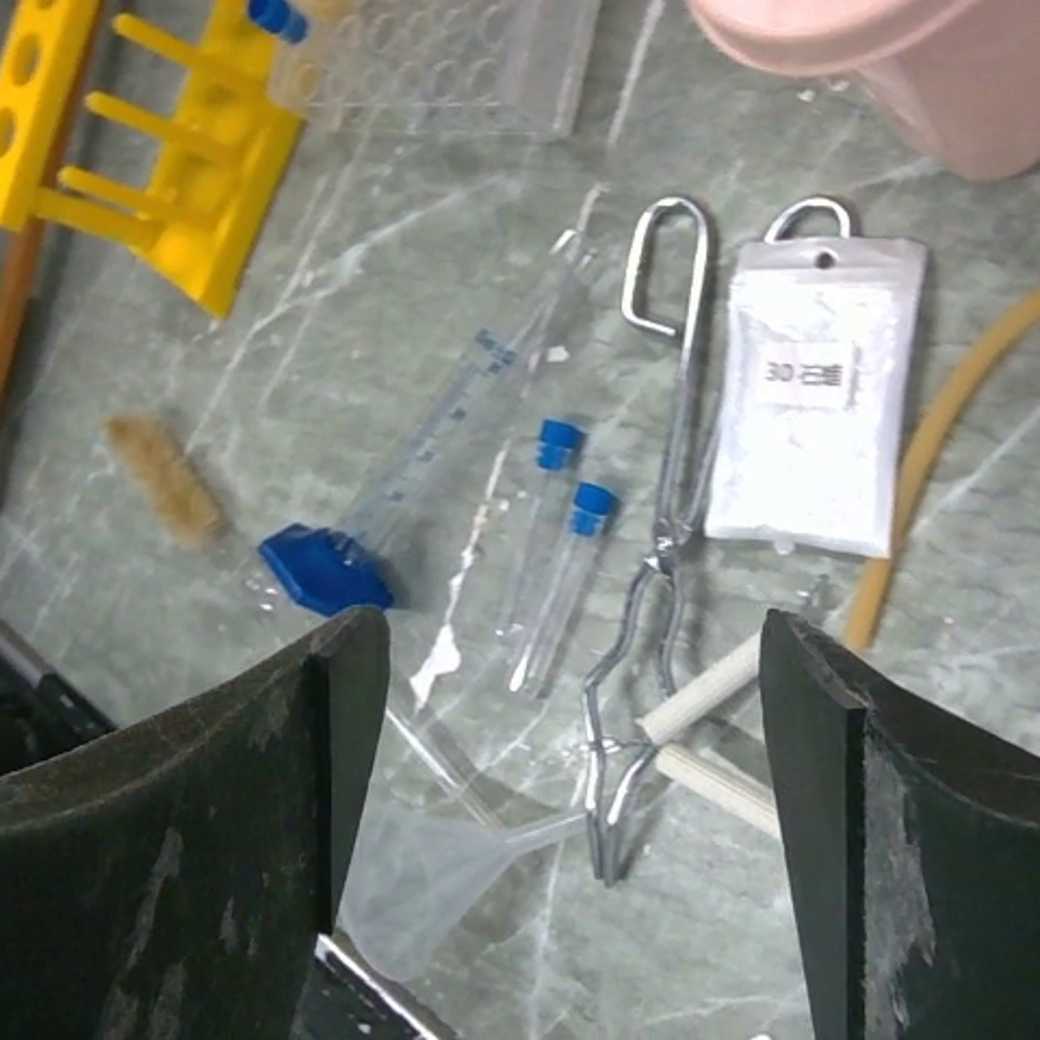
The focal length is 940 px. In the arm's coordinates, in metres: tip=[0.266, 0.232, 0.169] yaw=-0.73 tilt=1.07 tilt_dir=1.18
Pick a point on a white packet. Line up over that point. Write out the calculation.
White packet: pixel (824, 291)
Going straight down, the gripper lands at: (865, 623)
Gap right in the image: about -0.006 m
Gap up in the image: about 0.102 m
Image right, in the arm's axes = (cos(yaw), sin(yaw)) = (cos(-0.73), sin(-0.73)) = (0.745, -0.667)
Image up, in the arm's axes = (-sin(yaw), cos(yaw)) = (0.667, 0.745)
Move = gap right * image right + gap up * image up = -0.006 * (0.745, -0.667) + 0.102 * (0.667, 0.745) = (0.064, 0.080) m
Goal = tip + move = (0.266, 0.232) + (0.064, 0.080) = (0.330, 0.312) m
Distance to move = sqrt(0.064^2 + 0.080^2) = 0.102 m
Lined up already (within 0.02 m)? 0.102 >= 0.02, so no
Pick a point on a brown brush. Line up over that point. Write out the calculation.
Brown brush: pixel (141, 443)
Going straight down, the gripper lands at: (865, 623)
Gap right in the image: about -0.342 m
Gap up in the image: about 0.083 m
Image right, in the arm's axes = (cos(yaw), sin(yaw)) = (cos(-0.73), sin(-0.73)) = (0.745, -0.667)
Image up, in the arm's axes = (-sin(yaw), cos(yaw)) = (0.667, 0.745)
Move = gap right * image right + gap up * image up = -0.342 * (0.745, -0.667) + 0.083 * (0.667, 0.745) = (-0.199, 0.290) m
Goal = tip + move = (0.266, 0.232) + (-0.199, 0.290) = (0.067, 0.522) m
Distance to move = sqrt((-0.199)^2 + 0.290^2) = 0.352 m
Lined up already (within 0.02 m)? 0.352 >= 0.02, so no
